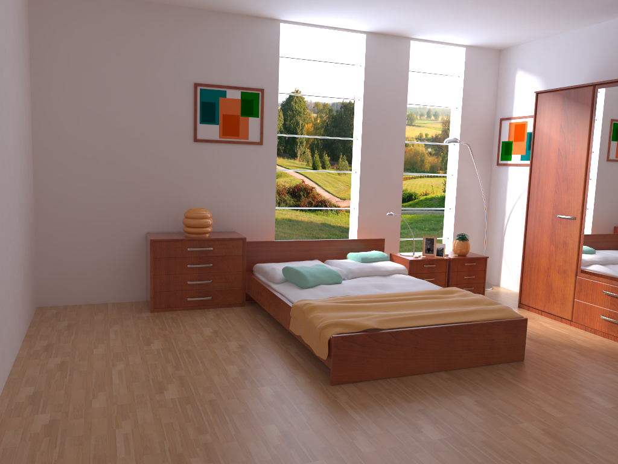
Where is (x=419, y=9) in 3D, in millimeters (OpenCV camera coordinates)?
(928, -1869, 4510)

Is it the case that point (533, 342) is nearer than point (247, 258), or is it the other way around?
point (533, 342)

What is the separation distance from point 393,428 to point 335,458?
42 cm

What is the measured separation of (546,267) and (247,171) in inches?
112

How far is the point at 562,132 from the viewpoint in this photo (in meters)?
4.55

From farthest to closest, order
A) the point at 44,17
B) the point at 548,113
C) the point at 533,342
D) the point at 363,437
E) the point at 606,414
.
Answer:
the point at 548,113 > the point at 44,17 > the point at 533,342 > the point at 606,414 > the point at 363,437

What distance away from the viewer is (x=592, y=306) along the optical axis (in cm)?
431

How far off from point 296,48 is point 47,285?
4.45m

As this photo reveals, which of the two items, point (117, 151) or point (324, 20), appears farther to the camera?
point (324, 20)

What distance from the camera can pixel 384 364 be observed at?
3220 millimetres

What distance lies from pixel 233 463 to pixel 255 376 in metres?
0.94

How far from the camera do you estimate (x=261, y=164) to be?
5073 millimetres

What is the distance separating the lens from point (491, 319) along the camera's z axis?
138 inches

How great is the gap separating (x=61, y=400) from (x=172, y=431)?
0.71 meters

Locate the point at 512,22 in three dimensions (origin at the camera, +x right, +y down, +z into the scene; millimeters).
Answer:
(1812, -1872, 4777)

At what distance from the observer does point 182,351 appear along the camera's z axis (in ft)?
11.7

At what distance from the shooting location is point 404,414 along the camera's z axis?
277cm

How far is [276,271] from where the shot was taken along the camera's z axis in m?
4.42

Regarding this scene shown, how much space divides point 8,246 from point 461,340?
9.26ft

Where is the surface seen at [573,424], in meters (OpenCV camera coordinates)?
(1.35, 0.98, 2.73)

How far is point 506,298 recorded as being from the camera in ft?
17.8

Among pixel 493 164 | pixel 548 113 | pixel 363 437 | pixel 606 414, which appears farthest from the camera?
pixel 493 164

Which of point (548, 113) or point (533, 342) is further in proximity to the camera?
point (548, 113)
